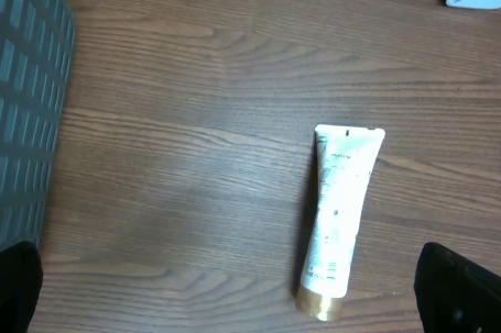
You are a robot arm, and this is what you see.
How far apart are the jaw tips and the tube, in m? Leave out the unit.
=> 0.336
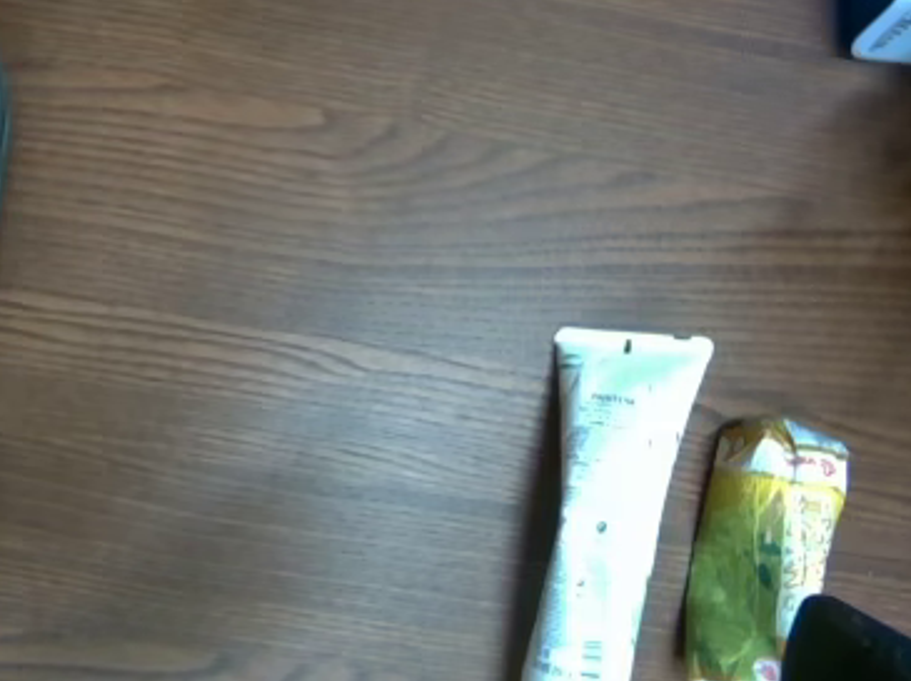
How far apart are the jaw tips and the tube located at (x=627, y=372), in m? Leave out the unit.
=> 0.336
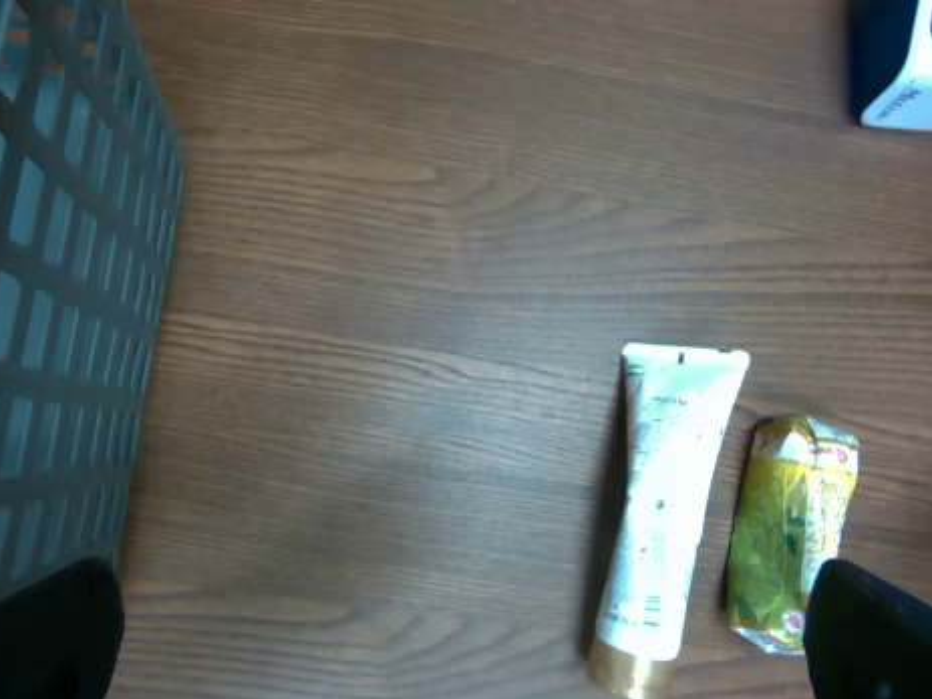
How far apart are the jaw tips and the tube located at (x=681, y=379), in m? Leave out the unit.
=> 0.336
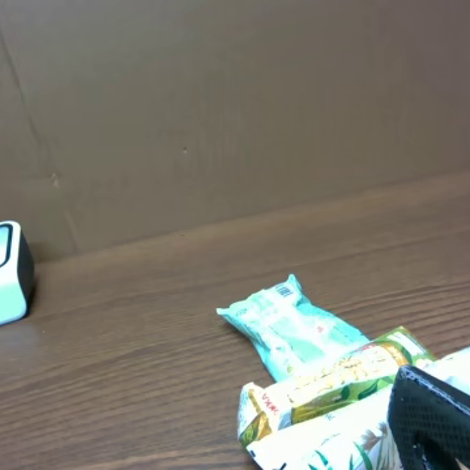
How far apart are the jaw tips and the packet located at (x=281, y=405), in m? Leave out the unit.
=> 0.183
